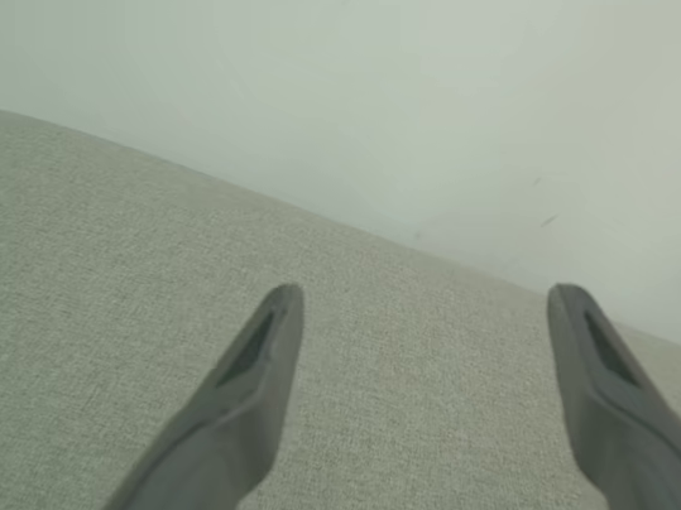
How far does the camera sit from the point at column 421, row 475?
A. 0.066 metres
B. 0.261 metres
C. 0.131 metres
Answer:
B
What distance separates the point at column 44, row 53 from the camera?
A. 1.011 metres
B. 0.581 metres
Answer:
B
How far back from the point at column 73, row 415 is the point at column 331, row 68 along the optical axis?
A. 0.914 metres
B. 0.318 metres
C. 0.643 metres
D. 0.452 metres
Answer:
B
Okay, how far behind the point at column 638, row 444 does the point at column 502, row 444 sit?
A. 0.467 metres
B. 2.045 metres
C. 0.977 metres
D. 0.223 metres
Answer:
D
Tell me the distance between the camera and the point at column 617, row 410.
A. 0.071 metres
B. 0.022 metres
C. 0.039 metres
D. 0.012 metres
Answer:
A
How far from the point at column 502, row 444 is the point at column 617, row 410?
A. 0.235 metres
B. 0.407 metres
C. 0.078 metres
D. 0.135 metres
Answer:
A
